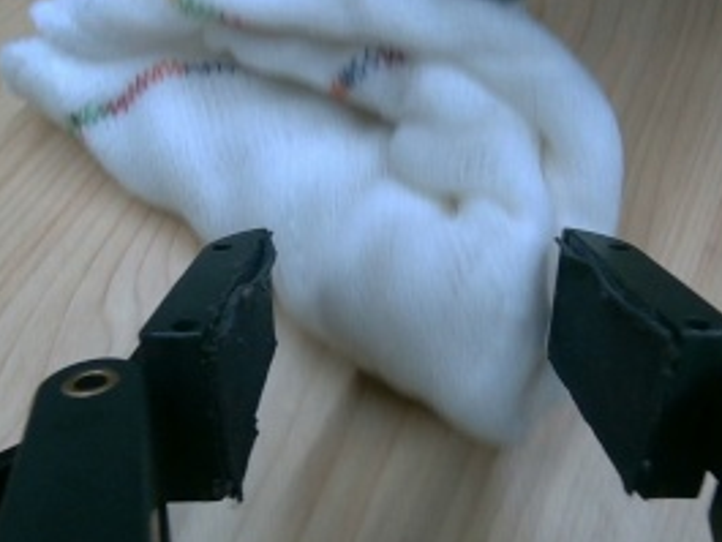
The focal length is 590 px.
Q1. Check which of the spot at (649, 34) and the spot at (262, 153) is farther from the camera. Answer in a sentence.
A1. Between the spot at (649, 34) and the spot at (262, 153), the more distant from the lens is the spot at (649, 34).

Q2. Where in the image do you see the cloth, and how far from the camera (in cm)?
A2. (371, 181), 13 cm

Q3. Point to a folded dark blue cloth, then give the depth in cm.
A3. I can't answer that: there isn't a folded dark blue cloth in the photo.

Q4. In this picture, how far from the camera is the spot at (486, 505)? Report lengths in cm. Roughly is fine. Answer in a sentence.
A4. The camera depth at the spot at (486, 505) is 11 cm.

